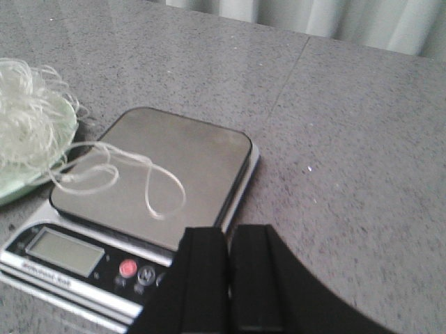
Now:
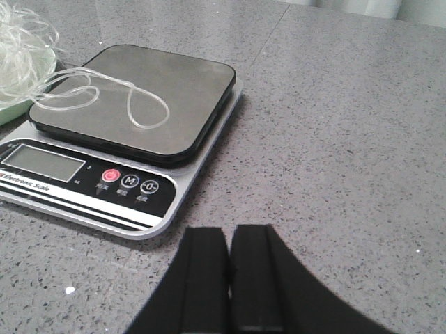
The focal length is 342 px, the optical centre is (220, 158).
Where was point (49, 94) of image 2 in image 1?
[70, 175]
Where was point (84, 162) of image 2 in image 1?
[103, 251]
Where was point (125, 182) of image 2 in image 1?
[141, 278]
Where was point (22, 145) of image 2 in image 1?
[44, 229]
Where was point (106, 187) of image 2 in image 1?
[123, 283]
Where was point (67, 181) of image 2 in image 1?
[87, 275]
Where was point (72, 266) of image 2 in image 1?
out of view
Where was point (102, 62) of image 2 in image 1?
[121, 130]
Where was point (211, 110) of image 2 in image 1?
[226, 194]
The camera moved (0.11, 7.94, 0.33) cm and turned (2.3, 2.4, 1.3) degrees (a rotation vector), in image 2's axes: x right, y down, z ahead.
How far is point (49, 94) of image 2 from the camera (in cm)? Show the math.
In image 1: (70, 175)
Lens distortion: small
With the camera's turn undone = (70, 175) rotated by (-2.3, -2.4, -1.3) degrees = (53, 193)
Parallax in y = 193 - 94 = 99 px
Pixels from centre = 193 - 158 = 35 px
Depth = (focal length * move down - pixels from centre * move ahead) / parallax = (342 * 7.94 - 35 * 0.33) / 99 = (2715.48 - 11.55) / 99 = 2703.93 / 99 = 27.3 cm
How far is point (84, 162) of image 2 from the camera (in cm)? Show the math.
In image 1: (103, 251)
Lens distortion: small
With the camera's turn undone = (103, 251) rotated by (-2.3, -2.4, -1.3) degrees = (88, 270)
Parallax in y = 270 - 162 = 108 px
Pixels from centre = 270 - 158 = 112 px
Depth = (focal length * move down - pixels from centre * move ahead) / parallax = (342 * 7.94 - 112 * 0.33) / 108 = (2715.48 - 36.96) / 108 = 2678.52 / 108 = 24.8 cm
